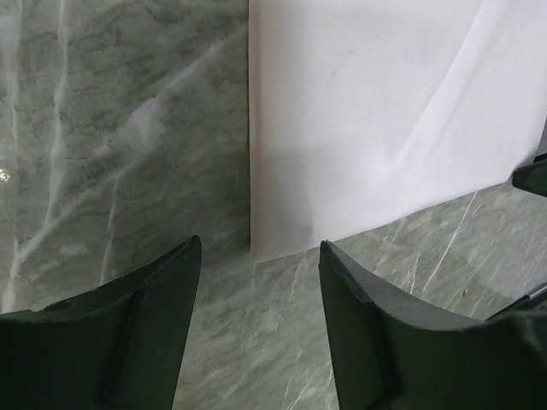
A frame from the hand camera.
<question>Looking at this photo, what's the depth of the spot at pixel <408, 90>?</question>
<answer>About 169 mm.</answer>
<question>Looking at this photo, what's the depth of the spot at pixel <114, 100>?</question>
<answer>About 114 mm.</answer>
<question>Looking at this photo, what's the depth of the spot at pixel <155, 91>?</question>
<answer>About 119 mm.</answer>
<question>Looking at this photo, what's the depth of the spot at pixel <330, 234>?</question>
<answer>About 183 mm.</answer>
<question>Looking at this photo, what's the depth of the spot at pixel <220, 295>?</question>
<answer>About 173 mm.</answer>
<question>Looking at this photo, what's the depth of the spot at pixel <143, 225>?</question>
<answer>About 137 mm.</answer>
